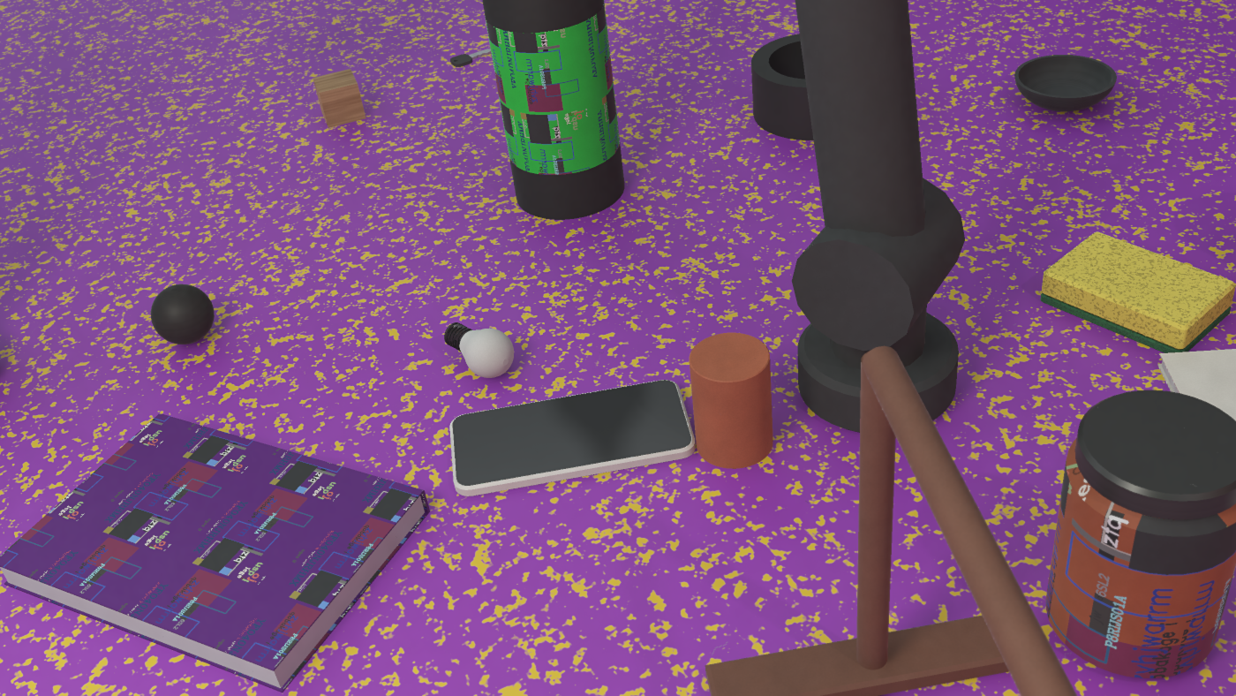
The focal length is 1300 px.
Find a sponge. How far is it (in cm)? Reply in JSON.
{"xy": [1138, 293], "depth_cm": 82.0}
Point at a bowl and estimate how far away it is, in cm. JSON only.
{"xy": [1065, 81], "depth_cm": 109.4}
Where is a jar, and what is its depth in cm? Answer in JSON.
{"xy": [1145, 533], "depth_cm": 56.0}
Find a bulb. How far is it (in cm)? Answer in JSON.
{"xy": [481, 349], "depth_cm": 83.7}
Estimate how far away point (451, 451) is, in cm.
79.3
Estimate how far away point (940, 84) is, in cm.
112.4
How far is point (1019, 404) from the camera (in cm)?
78.5
